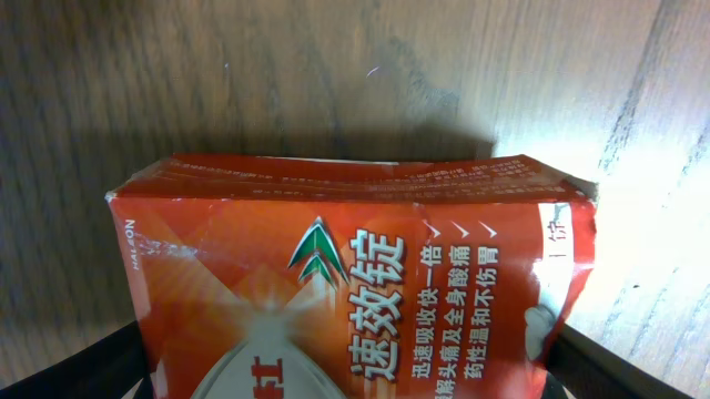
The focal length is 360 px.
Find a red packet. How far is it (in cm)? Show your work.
Position in the image: (338, 278)
Edge pixels: (129, 277), (586, 277)
Apparent size = 586 − 129 = 457 px
True size ≈ 8.0 cm
Depth = focal length × true size / apparent size = 360 × 8.0 / 457 = 6.3 cm
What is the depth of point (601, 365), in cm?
6.2
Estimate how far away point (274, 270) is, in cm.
6.2
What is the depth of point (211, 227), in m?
0.060
